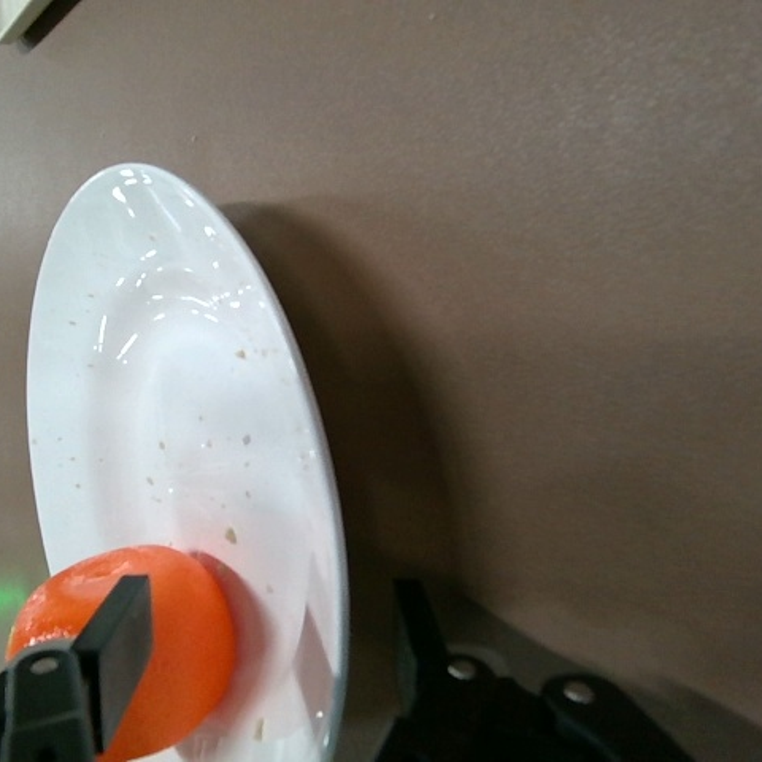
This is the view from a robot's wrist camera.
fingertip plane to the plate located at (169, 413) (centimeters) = 8.3
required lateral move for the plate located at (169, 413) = left
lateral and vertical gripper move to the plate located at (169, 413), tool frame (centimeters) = left 4.5; up 3.8
